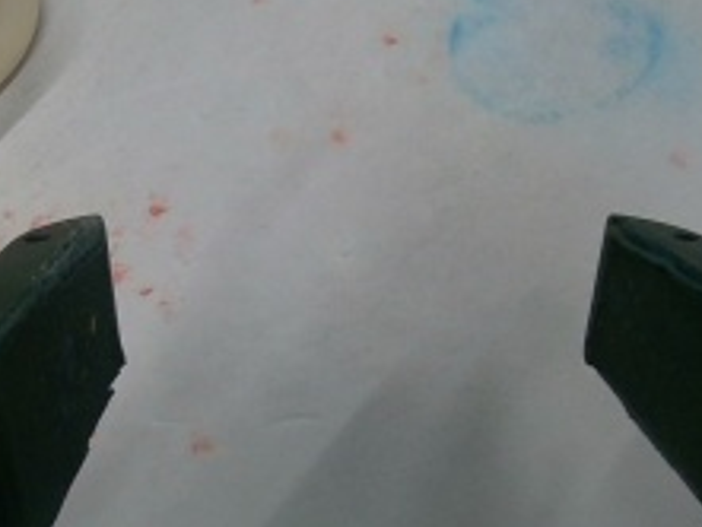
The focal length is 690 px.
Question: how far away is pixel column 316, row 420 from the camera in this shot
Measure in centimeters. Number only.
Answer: 13.1

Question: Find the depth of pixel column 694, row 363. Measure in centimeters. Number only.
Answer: 8.3

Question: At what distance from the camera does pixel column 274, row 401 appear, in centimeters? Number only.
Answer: 13.4

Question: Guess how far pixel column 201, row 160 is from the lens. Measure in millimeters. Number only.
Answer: 165

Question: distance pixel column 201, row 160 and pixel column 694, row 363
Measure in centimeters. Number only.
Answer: 11.8

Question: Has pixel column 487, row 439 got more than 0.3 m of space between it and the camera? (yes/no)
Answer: No

